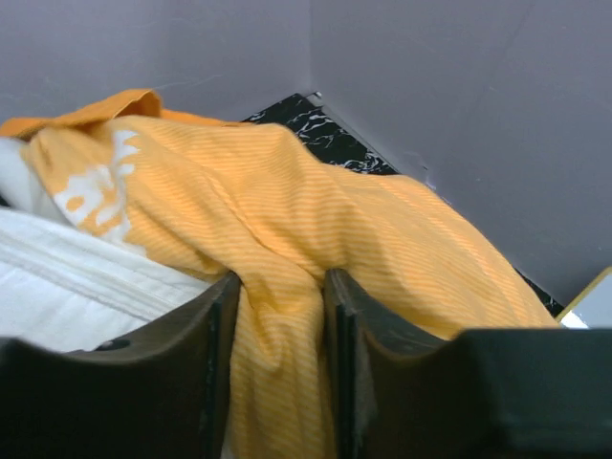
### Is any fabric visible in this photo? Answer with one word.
Yes

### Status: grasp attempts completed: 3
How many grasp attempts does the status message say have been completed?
The status message says 3 grasp attempts have been completed.

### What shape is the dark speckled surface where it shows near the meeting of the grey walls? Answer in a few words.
An angular corner shape

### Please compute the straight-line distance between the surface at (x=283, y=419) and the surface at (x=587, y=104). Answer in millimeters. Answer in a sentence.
The actual distance between the surface at (x=283, y=419) and the surface at (x=587, y=104) is close to 518 mm.

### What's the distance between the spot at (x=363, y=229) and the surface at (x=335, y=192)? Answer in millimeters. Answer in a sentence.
The spot at (x=363, y=229) and the surface at (x=335, y=192) sit about 23 mm from each other.

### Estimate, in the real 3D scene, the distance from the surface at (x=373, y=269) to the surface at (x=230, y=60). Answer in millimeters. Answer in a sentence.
Measured in 3D, the distance from the surface at (x=373, y=269) to the surface at (x=230, y=60) is 719 mm.

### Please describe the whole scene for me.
A black gripper is at the bottom of the view, with a bunched yellow-orange cloth between its fingers. White material lies to the left, and some of the cloth has a white pattern on it. Behind it are plain grey walls and a bit of dark speckled surface.

